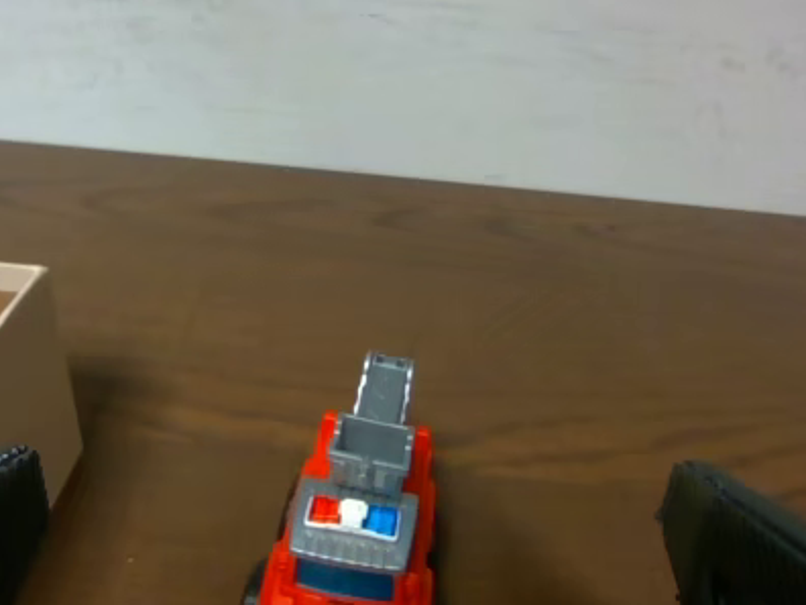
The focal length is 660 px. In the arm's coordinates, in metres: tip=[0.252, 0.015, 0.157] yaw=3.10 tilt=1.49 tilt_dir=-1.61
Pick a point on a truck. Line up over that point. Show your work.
Truck: pixel (353, 542)
Where the gripper would land: below the image
Error right in the image: about 0.002 m
Error up in the image: about 0.072 m
Image right, in the arm's axes = (cos(yaw), sin(yaw)) = (cos(3.10), sin(3.10)) = (-0.999, 0.042)
Image up, in the arm's axes = (-sin(yaw), cos(yaw)) = (-0.042, -0.999)
Move = error right * image right + error up * image up = 0.002 * (-0.999, 0.042) + 0.072 * (-0.042, -0.999) = (-0.005, -0.072) m
New position = tip + move = (0.252, 0.015) + (-0.005, -0.072) = (0.247, -0.057) m
Distance to move = sqrt((-0.005)^2 + (-0.072)^2) = 0.072 m
Lined up to begin with (within 0.02 m)? 0.072 >= 0.02, so no
